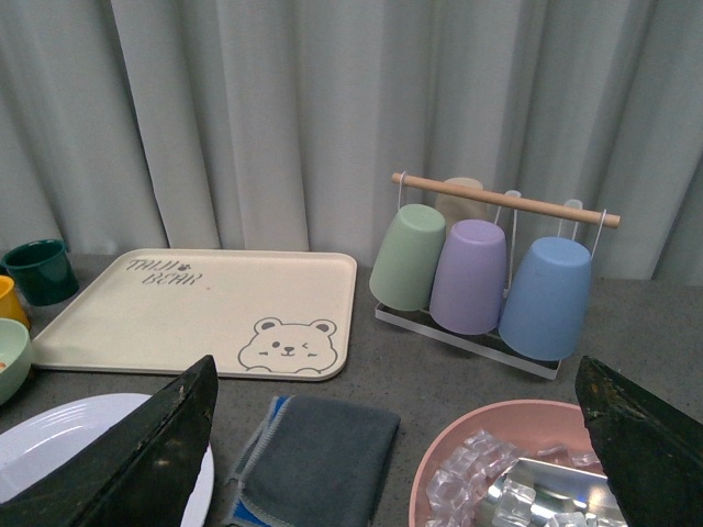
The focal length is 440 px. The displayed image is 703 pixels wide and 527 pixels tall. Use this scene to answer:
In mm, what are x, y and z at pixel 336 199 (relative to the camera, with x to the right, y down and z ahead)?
(-23, -105, 658)

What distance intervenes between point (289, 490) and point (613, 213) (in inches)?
23.22

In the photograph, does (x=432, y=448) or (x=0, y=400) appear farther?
(x=0, y=400)

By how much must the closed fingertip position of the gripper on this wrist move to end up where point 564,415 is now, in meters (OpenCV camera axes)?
(0.148, 0.085, 0.218)

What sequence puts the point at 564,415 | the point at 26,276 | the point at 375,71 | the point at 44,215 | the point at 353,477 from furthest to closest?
the point at 44,215
the point at 26,276
the point at 375,71
the point at 353,477
the point at 564,415

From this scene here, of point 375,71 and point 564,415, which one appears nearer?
point 564,415

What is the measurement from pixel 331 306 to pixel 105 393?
28.5cm

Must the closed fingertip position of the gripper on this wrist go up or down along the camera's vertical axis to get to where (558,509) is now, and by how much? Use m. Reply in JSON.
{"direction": "down", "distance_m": 0.131}

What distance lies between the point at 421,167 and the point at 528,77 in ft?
0.59

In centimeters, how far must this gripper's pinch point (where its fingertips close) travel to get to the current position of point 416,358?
43.0

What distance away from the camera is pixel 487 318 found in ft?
1.50

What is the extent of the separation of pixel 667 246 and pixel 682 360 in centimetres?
21.7

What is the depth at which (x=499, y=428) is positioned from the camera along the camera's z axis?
1.063 feet

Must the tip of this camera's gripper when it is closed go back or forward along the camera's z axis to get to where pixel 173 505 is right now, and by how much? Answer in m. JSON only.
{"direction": "back", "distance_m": 0.019}

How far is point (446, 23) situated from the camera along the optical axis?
54.1 centimetres

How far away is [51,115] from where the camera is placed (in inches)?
24.25

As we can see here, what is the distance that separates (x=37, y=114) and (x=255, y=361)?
0.49 meters

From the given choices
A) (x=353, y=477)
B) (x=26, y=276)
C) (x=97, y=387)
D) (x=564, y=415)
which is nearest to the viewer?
(x=564, y=415)

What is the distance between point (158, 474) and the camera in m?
0.08

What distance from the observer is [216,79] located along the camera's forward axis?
0.58 m

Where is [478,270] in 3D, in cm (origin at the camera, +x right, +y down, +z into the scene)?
(12.4, 0.2, 42.9)

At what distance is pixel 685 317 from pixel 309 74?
23.52 inches

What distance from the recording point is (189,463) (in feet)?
0.28

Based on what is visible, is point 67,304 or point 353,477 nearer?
point 353,477

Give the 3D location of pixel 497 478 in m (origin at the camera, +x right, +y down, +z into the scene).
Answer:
(0.100, 0.144, 0.299)

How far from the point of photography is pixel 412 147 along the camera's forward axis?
608 millimetres

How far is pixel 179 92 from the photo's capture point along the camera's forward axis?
1.886 feet
